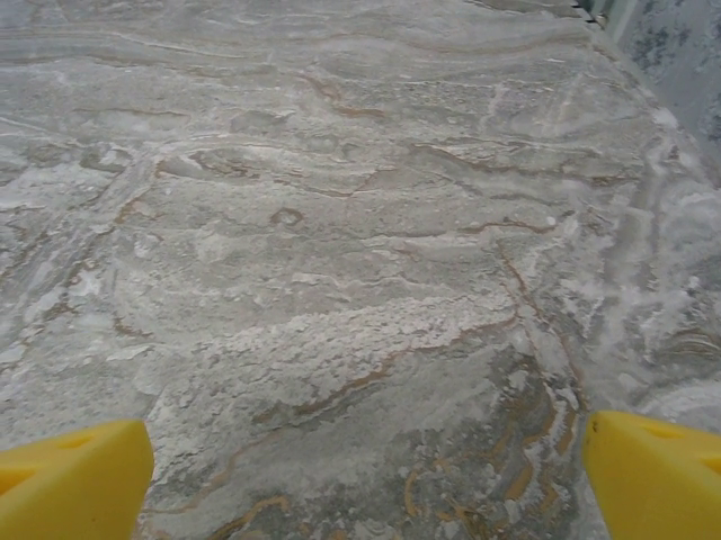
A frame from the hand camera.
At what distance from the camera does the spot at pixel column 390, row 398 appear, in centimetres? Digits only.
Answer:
15.3
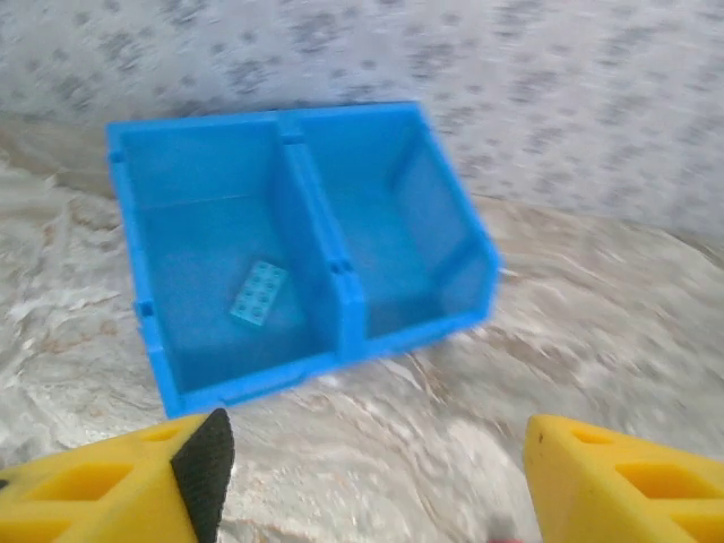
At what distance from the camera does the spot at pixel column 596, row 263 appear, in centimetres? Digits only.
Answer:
60.4
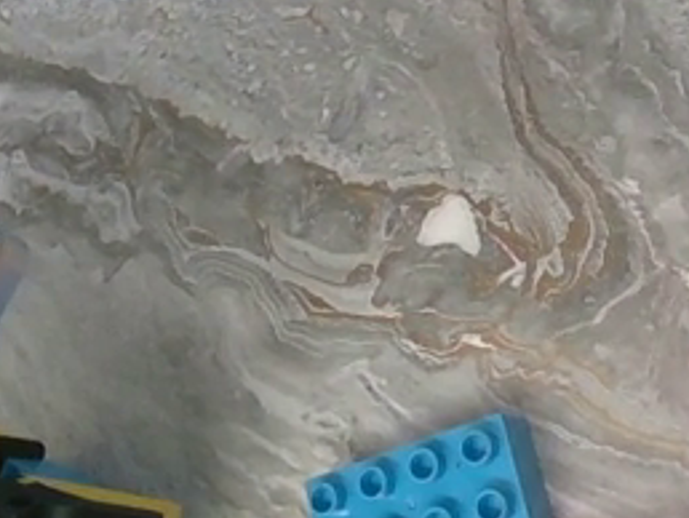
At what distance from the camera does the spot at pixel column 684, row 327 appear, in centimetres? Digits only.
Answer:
27.6
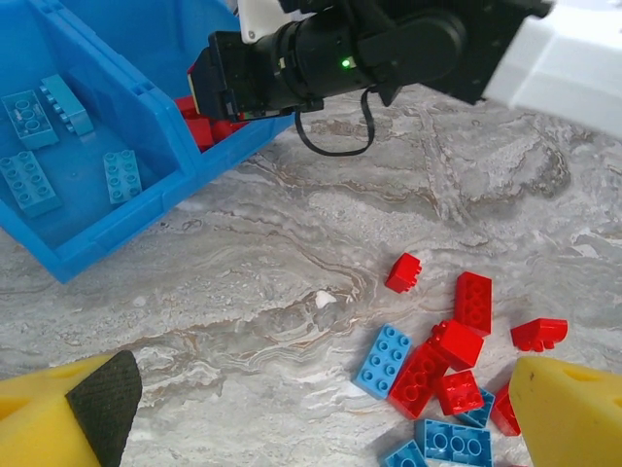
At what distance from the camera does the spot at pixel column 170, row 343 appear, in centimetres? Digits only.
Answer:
34.9
